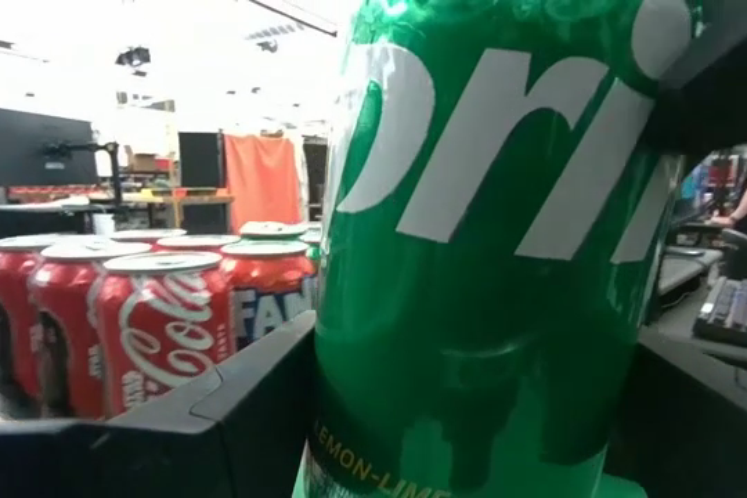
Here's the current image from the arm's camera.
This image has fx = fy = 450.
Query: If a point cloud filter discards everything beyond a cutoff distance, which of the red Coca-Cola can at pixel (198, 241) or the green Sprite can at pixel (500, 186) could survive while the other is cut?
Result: the green Sprite can
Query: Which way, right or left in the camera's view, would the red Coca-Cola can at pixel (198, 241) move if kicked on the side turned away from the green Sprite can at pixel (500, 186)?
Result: right
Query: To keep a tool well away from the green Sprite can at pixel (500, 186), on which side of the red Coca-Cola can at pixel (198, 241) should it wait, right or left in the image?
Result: left
